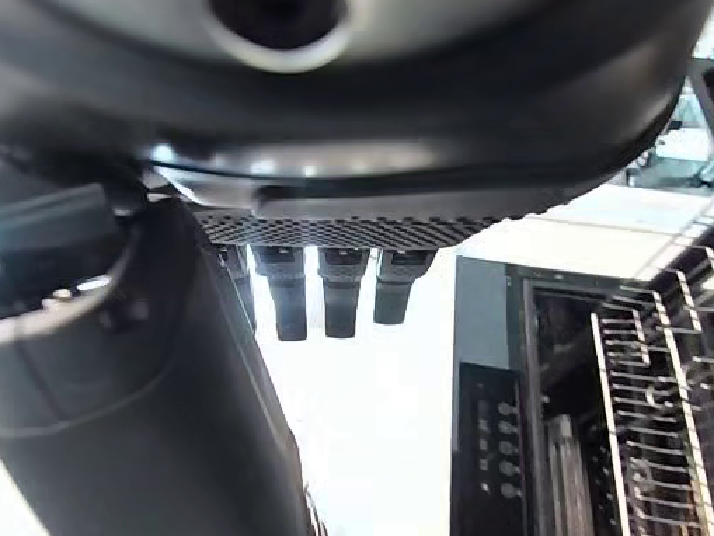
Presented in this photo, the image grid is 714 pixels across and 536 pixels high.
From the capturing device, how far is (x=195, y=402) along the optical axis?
54 mm

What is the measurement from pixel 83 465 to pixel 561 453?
57.2cm

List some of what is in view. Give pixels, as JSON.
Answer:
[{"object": "open dishwasher", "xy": [498, 418]}]

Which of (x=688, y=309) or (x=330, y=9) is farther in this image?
(x=688, y=309)

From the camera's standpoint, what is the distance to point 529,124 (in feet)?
0.19

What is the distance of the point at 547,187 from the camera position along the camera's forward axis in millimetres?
67

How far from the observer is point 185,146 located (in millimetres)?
52

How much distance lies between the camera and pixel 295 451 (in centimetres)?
8.6

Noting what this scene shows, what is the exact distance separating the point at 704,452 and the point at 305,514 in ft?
2.06

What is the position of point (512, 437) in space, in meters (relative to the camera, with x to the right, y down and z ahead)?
(0.177, 0.194, 0.488)

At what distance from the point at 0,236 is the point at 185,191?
2.2cm

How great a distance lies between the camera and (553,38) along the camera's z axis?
0.161 feet

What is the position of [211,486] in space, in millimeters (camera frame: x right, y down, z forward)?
(-21, 32, 58)

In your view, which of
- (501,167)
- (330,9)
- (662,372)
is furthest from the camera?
(662,372)

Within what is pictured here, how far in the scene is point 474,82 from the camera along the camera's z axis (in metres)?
0.05

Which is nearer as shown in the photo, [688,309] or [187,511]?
[187,511]

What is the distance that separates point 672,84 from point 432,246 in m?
0.05

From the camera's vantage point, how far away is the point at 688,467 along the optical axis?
51.0 cm
